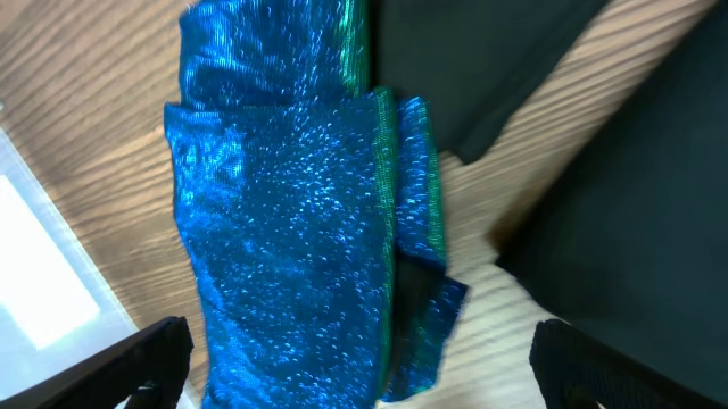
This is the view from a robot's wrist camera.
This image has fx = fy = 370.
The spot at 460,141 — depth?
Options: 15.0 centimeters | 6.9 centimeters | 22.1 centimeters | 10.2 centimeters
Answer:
22.1 centimeters
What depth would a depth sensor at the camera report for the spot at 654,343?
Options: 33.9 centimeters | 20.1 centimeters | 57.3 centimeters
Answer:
20.1 centimeters
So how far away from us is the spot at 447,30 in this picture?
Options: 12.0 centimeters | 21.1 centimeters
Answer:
21.1 centimeters
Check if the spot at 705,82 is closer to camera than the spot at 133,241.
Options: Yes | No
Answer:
Yes
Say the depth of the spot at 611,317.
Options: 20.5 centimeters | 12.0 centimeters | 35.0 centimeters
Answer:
20.5 centimeters
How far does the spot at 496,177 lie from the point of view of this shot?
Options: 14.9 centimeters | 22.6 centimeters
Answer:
22.6 centimeters
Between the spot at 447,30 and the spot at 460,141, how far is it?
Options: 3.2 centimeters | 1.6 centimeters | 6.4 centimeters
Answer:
6.4 centimeters
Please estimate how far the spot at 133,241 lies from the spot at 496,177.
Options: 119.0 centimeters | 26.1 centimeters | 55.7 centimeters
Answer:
26.1 centimeters
